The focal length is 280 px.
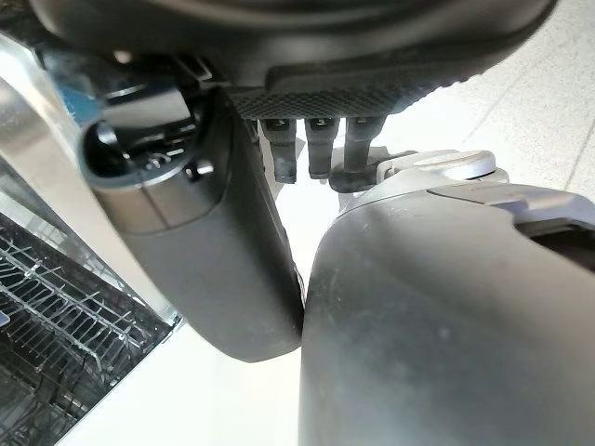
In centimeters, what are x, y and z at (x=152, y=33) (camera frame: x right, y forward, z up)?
(-2.2, 4.3, 3.1)

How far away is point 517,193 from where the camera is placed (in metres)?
0.091

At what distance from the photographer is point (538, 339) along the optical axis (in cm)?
4.3

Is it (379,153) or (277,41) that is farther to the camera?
(379,153)

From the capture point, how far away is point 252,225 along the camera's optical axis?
0.206 ft

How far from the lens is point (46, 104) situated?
0.517ft

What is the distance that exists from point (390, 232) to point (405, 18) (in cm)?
4.8

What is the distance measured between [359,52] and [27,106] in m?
0.201

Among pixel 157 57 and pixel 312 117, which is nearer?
pixel 157 57

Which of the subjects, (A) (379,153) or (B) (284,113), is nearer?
(B) (284,113)

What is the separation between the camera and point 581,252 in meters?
0.075

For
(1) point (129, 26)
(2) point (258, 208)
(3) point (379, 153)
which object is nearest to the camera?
(1) point (129, 26)

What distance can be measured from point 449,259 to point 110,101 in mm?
74

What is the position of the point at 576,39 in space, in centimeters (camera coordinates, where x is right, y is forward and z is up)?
(69.6, 68.0, 48.6)

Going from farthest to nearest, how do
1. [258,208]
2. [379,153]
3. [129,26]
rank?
[379,153]
[258,208]
[129,26]

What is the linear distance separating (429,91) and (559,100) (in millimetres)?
975

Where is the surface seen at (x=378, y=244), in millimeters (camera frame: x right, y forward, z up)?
(22, 75, -3)

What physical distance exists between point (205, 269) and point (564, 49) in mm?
1040

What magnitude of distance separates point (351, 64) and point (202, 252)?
0.047 m

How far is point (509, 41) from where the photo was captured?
50mm

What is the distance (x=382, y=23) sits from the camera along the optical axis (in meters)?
0.044

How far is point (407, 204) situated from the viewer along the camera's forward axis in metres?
0.093

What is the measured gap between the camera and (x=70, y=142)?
0.177 m
